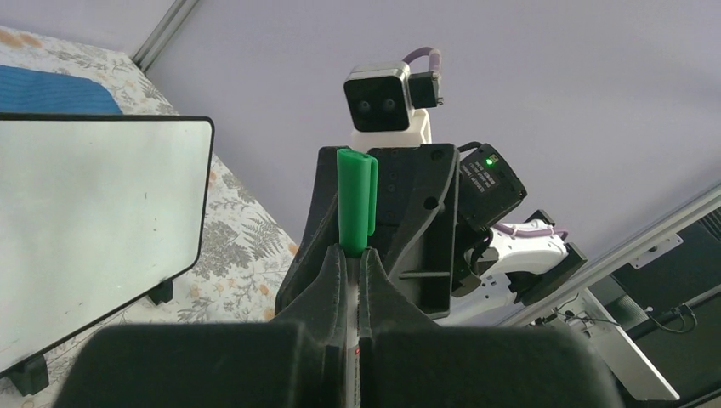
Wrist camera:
<question>Compared to the spot at pixel x=73, y=123, how much farther from the lens is the spot at pixel x=597, y=150 in metres?</question>
<answer>Around 0.424 m</answer>
<question>Compared to the spot at pixel x=212, y=139, how much farther from the lens is the spot at pixel x=689, y=236 in metres?</question>
<answer>Around 0.334 m</answer>
<question>Compared to the spot at pixel x=468, y=271, how much farther from the lens is the spot at pixel x=218, y=21 in metres?</question>
<answer>Around 0.477 m</answer>
<question>Judge whether the spot at pixel x=145, y=129 lies more than 0.15 m away from the camera.</question>
<answer>Yes</answer>
<question>Can you measure the spot at pixel x=73, y=123 to the spot at pixel x=689, y=236 in metres?</question>
<answer>Around 1.101 m</answer>
